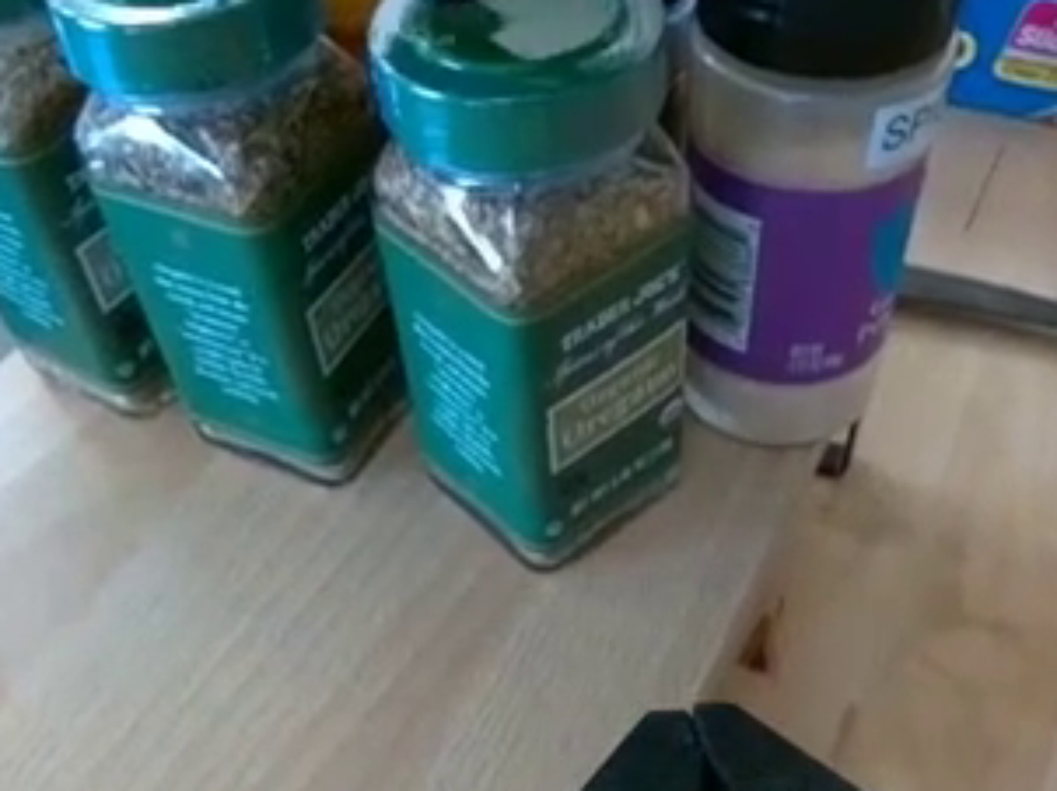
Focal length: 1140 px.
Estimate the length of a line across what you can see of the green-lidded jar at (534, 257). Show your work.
Actual size ≈ 5.1 cm
Edge pixels: (389, 278), (687, 236)
Apparent size = sqrt((687 - 389)^2 + (278 - 236)^2) = 301 px
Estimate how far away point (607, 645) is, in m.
0.226
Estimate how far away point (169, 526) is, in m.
0.249
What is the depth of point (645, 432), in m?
0.218
